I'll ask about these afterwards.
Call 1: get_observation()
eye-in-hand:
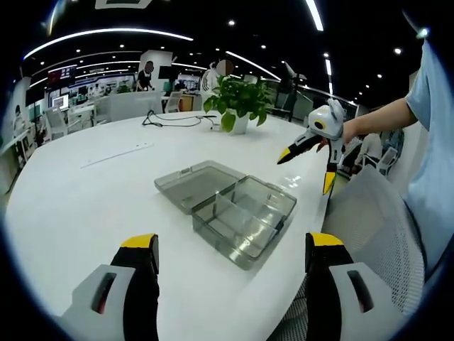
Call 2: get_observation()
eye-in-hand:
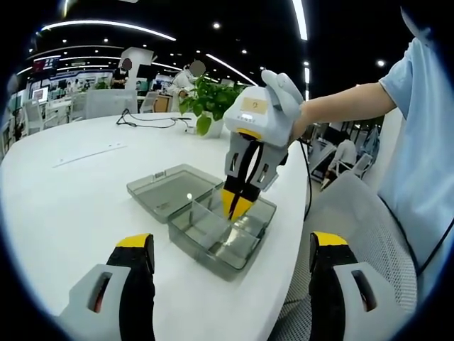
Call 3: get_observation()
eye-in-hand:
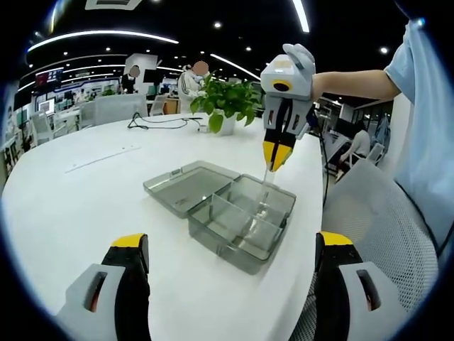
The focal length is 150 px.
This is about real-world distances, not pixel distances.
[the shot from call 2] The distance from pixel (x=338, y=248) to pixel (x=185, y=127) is 87.3 centimetres.
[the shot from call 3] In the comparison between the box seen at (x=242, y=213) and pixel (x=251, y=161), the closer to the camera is the box seen at (x=242, y=213).
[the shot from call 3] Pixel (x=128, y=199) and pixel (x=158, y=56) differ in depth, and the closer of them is pixel (x=128, y=199).
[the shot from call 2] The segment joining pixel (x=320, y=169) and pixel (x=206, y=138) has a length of 278.4 centimetres.
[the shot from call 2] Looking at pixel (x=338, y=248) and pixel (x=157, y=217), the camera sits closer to pixel (x=338, y=248).
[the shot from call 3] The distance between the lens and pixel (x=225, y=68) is 462.9 centimetres.
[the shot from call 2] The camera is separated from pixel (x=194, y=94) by 65.0 centimetres.
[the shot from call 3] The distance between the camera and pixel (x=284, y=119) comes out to 22.8 centimetres.
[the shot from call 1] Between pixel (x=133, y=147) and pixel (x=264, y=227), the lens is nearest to pixel (x=264, y=227).
